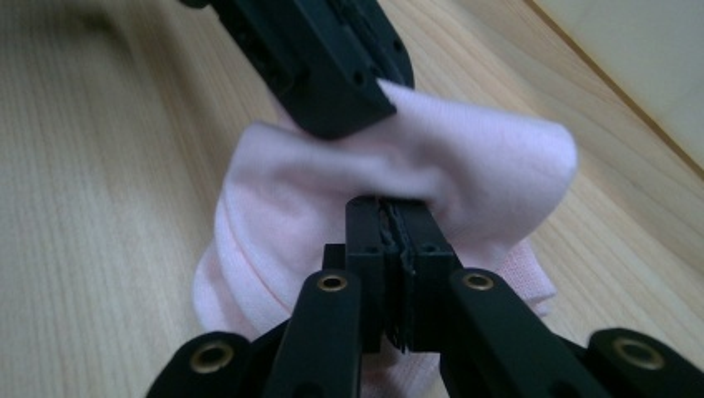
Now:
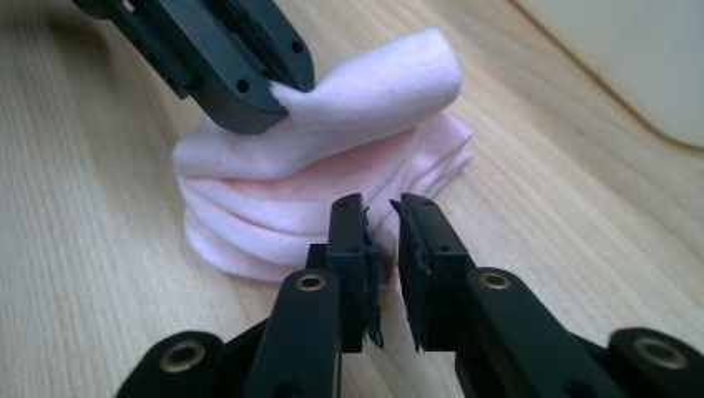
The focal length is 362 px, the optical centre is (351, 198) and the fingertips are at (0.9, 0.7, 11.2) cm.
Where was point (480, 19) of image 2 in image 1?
[527, 50]
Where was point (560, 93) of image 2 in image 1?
[614, 140]
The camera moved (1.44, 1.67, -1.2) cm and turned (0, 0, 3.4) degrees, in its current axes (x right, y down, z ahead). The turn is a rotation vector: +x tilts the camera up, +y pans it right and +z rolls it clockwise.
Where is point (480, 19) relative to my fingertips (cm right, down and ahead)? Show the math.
In image 1: (527, 50)
Lens distortion: small
Without the rotation = (527, 50) rotated by (0, 0, -3.4) degrees = (518, 40)
Shift in x = 518 - 480 = 38 px
Pixels from centre = 518 - 351 = 167 px
Depth = (focal length × move right - pixels from centre × move ahead) / shift = (362 × 1.44 - 167 × (-1.2)) / 38 = (521.28 - (-200.4)) / 38 = 721.68 / 38 = 19.0 cm
Right of the camera = (x - centre x) × depth / focal length = (480 - 351) × 19.0 / 362 = 6.8 cm
Down from the camera = (y - centre y) × depth / focal length = (19 - 198) × 19.0 / 362 = -9.4 cm
Offset = (right, down, depth) - fingertips = (6.8, -9.4, 19.0) - (0.9, 0.7, 11.2) = (5.9, -10.1, 7.8) cm
Would closing now pinch that exact spot? no
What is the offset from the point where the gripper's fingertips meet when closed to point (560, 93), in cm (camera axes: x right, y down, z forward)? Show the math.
In image 1: (614, 140)
Lens distortion: small
Without the rotation = (614, 140) rotated by (0, 0, -3.4) degrees = (610, 125)
Shift in x = 610 - 560 = 50 px
Pixels from centre = 610 - 351 = 259 px
Depth = (focal length × move right - pixels from centre × move ahead) / shift = (362 × 1.44 - 259 × (-1.2)) / 50 = (521.28 - (-310.8)) / 50 = 832.08 / 50 = 16.6 cm
Right of the camera = (x - centre x) × depth / focal length = (560 - 351) × 16.6 / 362 = 9.6 cm
Down from the camera = (y - centre y) × depth / focal length = (93 - 198) × 16.6 / 362 = -4.8 cm
Offset = (right, down, depth) - fingertips = (9.6, -4.8, 16.6) - (0.9, 0.7, 11.2) = (8.7, -5.5, 5.4) cm
Would closing now pinch that exact spot? no
